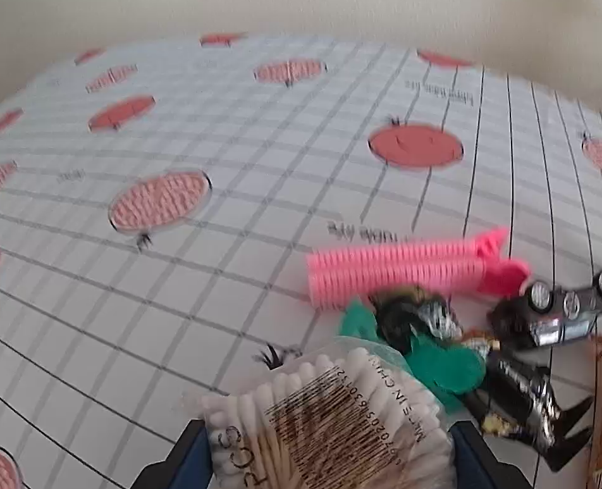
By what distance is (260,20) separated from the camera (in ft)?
1.686

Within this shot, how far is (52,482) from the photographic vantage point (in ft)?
0.424

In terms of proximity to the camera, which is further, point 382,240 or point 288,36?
point 288,36

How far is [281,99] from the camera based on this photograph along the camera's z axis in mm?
332

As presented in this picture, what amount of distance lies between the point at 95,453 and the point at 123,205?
0.543 ft

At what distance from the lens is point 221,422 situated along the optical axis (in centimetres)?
10.2

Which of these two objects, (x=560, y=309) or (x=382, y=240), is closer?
(x=560, y=309)

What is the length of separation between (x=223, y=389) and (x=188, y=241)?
95 millimetres

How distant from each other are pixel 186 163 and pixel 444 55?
1.077 ft

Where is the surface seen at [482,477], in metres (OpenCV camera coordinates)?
(0.042, 0.052, 0.070)

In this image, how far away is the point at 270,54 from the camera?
41.9 cm

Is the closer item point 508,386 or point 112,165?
point 508,386

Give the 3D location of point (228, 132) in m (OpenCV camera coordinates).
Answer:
(-0.058, -0.091, 0.300)

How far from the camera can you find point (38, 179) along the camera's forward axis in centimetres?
29.9

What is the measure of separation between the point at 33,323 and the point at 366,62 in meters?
0.380

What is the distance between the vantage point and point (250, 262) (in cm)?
20.6

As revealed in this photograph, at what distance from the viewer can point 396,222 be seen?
21.9cm
